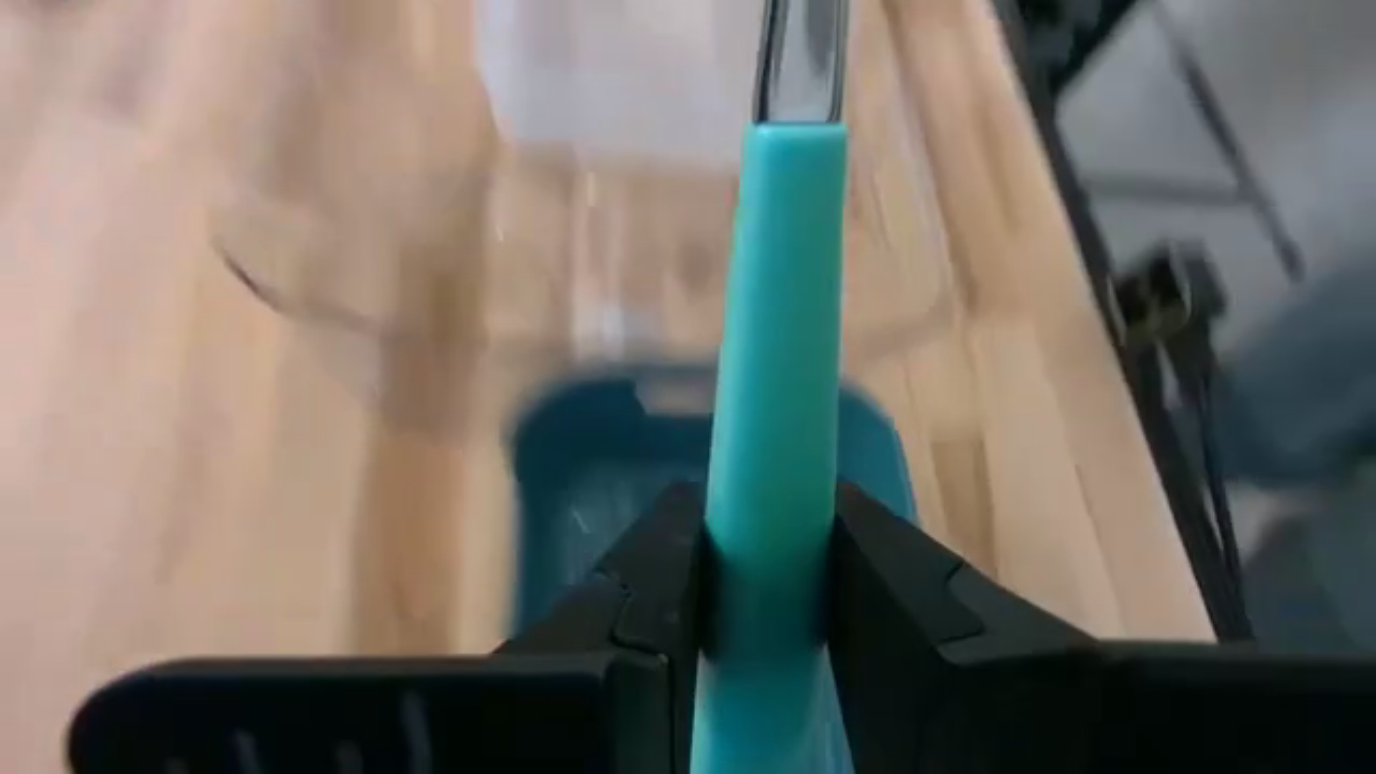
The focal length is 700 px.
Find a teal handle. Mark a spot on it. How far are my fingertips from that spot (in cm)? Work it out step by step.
Where the fingertips would meet: at (757, 514), depth ≈ 11.0 cm
Teal handle: at (770, 471), depth ≈ 8.8 cm
Ahead = object depth - fingertip depth = 8.8 - 11.0 = -2.2 cm
Right of the fingertips ≈ 0.0 cm
Down from the fingertips ≈ -0.9 cm
Distance = √(ahead² + right² + down²) = √((-2.2)² + 0.0² + (-0.9)²) = 2.4 cm
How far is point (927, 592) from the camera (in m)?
0.07
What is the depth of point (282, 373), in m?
0.31
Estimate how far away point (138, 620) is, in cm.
25.6
